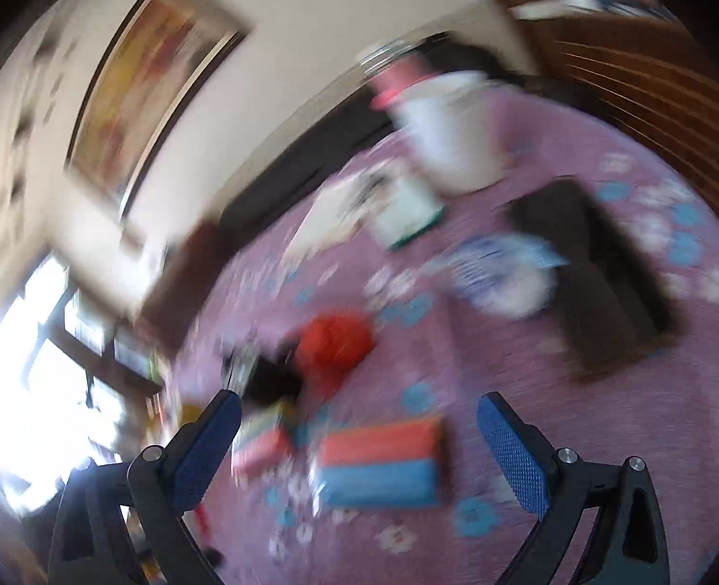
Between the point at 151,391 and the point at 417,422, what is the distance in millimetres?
1103

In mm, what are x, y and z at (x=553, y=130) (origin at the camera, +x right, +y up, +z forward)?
(181, 155, 192)

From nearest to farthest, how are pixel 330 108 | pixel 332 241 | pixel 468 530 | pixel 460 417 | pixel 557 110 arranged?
pixel 468 530 < pixel 460 417 < pixel 557 110 < pixel 332 241 < pixel 330 108

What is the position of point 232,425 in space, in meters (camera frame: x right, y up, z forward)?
(-0.048, -0.050, 0.092)

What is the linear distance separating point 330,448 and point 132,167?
95.44 inches

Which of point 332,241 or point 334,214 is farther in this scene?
point 334,214

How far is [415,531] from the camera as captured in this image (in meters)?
0.112

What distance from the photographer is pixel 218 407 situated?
88 mm

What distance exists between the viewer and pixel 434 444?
5.07 inches

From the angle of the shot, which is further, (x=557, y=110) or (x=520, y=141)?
(x=520, y=141)

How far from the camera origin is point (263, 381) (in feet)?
0.749

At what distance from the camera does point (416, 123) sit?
0.218 metres

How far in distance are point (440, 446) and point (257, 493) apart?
6.82 inches

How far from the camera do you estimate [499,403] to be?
0.092 meters

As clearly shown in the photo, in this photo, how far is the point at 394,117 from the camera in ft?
3.852

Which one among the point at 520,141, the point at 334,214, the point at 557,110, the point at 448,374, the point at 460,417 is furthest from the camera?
the point at 334,214

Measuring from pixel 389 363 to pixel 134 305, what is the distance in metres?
3.641

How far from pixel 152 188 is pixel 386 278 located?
2.295 metres

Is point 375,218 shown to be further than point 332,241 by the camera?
No

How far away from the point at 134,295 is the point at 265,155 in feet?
7.666

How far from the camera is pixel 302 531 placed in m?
0.148

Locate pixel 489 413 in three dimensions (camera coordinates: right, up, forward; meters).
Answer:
(0.049, -0.045, 0.094)

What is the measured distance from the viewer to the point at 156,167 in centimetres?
156.6
